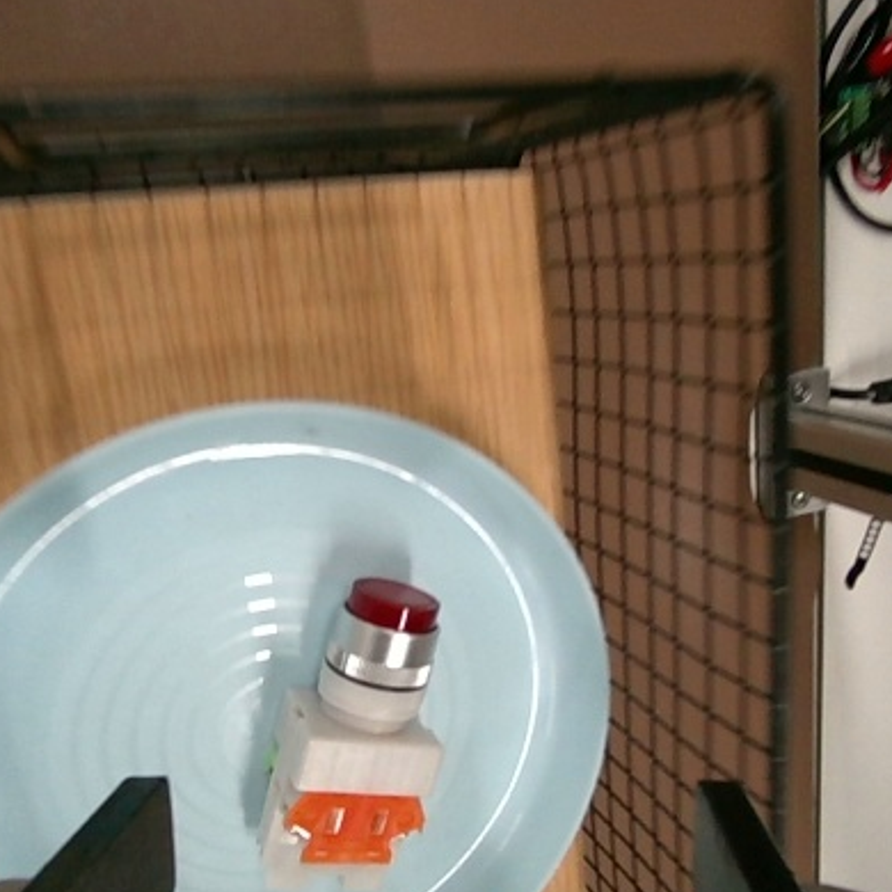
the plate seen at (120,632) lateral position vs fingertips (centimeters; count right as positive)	-8.1
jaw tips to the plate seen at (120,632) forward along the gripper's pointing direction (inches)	2.2
